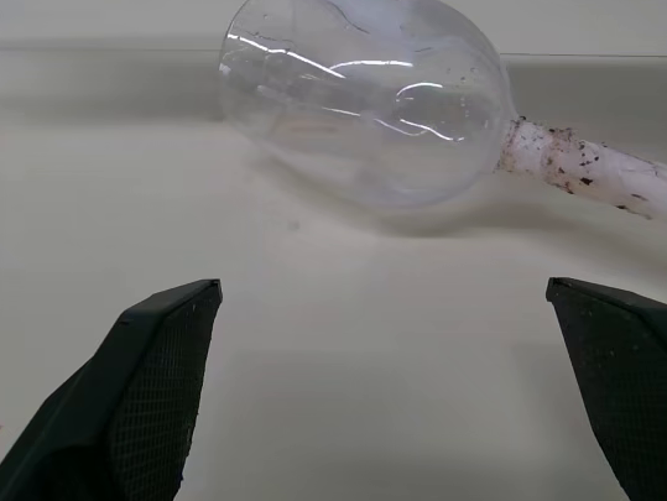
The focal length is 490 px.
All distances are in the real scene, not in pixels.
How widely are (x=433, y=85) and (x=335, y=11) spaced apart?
0.047 meters

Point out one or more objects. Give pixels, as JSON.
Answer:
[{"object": "wine glass", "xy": [366, 89]}]

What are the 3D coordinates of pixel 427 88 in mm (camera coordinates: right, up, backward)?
(29, 50, -150)

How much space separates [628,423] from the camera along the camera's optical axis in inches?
3.01

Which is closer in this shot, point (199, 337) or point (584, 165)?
point (199, 337)

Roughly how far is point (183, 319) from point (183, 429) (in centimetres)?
1.8

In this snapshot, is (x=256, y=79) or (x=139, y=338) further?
(x=256, y=79)

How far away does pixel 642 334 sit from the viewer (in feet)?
0.236

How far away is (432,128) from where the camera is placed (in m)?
0.152

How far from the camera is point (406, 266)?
6.33 inches

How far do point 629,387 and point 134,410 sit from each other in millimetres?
74

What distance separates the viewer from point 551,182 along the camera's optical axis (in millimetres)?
152

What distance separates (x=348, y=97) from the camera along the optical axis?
0.160m

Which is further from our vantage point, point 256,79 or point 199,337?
point 256,79

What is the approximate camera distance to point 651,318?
72mm

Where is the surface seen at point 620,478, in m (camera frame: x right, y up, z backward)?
(0.047, -0.037, -0.078)

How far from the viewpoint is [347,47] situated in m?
0.161

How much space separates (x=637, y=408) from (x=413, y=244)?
9.8 centimetres
